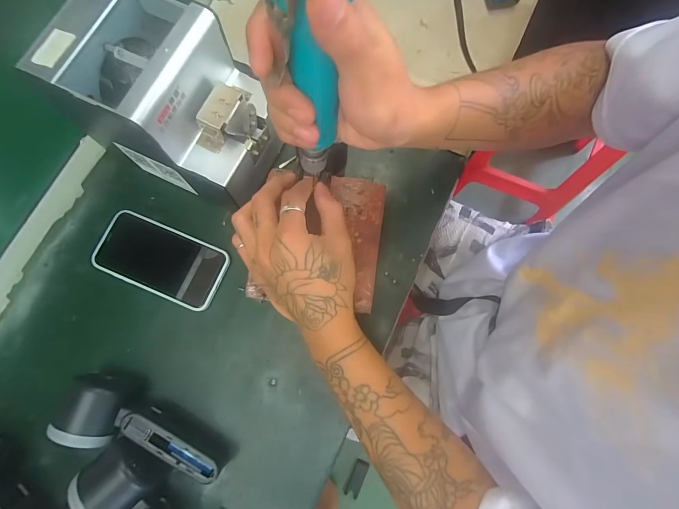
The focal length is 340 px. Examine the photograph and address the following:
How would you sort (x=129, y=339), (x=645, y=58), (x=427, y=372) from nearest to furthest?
(x=645, y=58) → (x=129, y=339) → (x=427, y=372)

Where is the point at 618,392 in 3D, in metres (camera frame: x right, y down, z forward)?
(0.177, 0.089, 0.216)

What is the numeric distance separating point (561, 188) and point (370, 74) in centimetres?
102.2

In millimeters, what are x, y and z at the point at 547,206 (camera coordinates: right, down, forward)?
(651, -147, 1076)

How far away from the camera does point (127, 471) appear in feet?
0.964

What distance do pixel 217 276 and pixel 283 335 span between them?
0.327 ft

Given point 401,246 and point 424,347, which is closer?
point 401,246

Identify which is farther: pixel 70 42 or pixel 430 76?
pixel 430 76

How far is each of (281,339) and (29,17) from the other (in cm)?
67.0

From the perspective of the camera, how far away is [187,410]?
34.9 cm

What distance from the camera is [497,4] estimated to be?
18.75 inches

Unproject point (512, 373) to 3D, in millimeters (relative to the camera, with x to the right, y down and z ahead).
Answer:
(153, 106, 299)

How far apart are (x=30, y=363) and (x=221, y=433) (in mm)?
226

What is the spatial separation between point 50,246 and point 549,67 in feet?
1.790

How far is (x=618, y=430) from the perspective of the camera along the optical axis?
0.208 m

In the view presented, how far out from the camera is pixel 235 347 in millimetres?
364

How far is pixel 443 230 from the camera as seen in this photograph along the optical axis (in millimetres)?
571

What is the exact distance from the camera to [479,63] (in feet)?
1.526

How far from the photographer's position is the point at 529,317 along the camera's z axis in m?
0.328

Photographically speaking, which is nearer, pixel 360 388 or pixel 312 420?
pixel 360 388

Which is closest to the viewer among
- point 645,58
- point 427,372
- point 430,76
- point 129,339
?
point 645,58

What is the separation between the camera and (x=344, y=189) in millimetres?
370

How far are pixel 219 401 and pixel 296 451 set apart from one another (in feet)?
0.317
